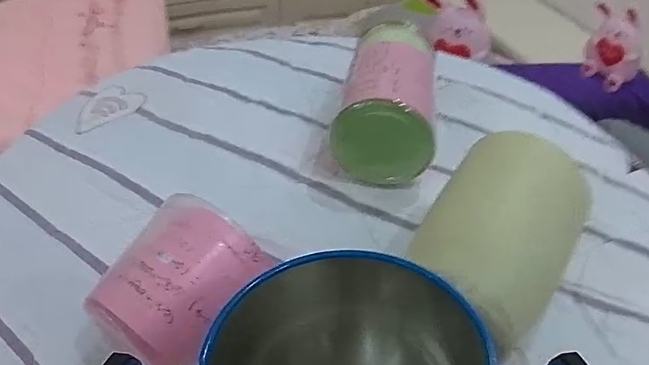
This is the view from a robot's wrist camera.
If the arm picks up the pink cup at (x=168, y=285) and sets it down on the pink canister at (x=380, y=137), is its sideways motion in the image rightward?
yes
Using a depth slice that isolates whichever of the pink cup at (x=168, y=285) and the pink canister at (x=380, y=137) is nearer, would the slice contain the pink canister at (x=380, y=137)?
no
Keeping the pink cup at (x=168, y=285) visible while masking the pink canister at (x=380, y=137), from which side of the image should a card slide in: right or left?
right
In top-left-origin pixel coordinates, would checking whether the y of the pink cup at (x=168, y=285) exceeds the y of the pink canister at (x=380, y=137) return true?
yes
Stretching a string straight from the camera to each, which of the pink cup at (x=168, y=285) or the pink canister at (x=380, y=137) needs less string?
the pink cup
